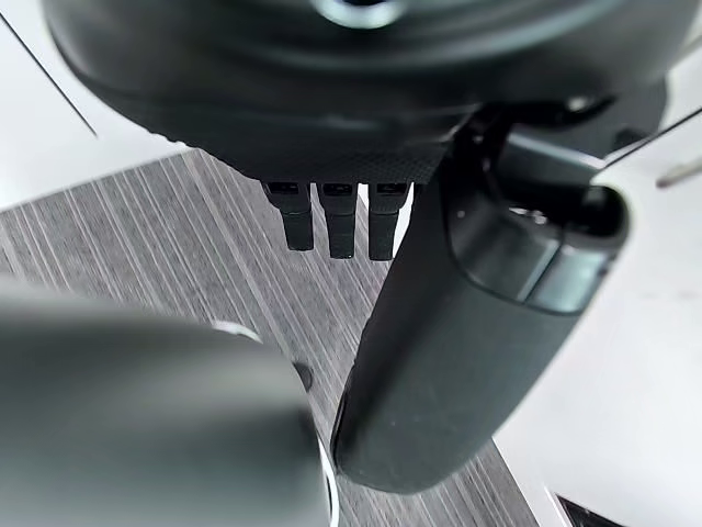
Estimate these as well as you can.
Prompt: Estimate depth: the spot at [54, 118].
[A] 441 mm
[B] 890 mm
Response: A

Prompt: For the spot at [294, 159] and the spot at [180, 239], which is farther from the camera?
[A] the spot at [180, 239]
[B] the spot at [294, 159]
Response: A

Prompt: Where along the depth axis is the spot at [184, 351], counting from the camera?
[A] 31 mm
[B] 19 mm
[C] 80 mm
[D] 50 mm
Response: C

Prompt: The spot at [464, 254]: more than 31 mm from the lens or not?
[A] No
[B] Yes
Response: B

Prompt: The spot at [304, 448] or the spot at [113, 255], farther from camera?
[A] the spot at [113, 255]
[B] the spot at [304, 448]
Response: A

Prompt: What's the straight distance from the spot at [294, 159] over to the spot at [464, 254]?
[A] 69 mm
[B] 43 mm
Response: B

